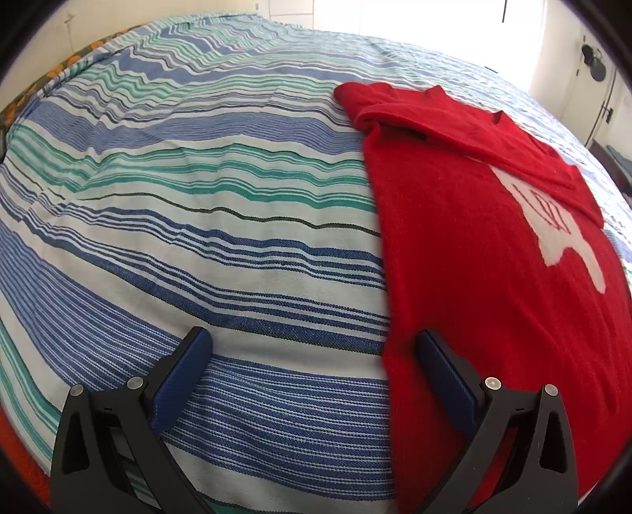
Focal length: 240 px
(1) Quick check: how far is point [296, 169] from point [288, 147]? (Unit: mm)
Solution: 33 mm
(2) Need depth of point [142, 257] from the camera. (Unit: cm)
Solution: 11.1 cm
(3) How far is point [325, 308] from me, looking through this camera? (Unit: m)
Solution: 0.099 m
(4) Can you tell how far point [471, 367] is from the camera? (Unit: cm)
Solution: 6.8 cm
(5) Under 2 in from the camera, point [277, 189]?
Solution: no
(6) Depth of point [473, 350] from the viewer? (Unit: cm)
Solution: 8.7 cm
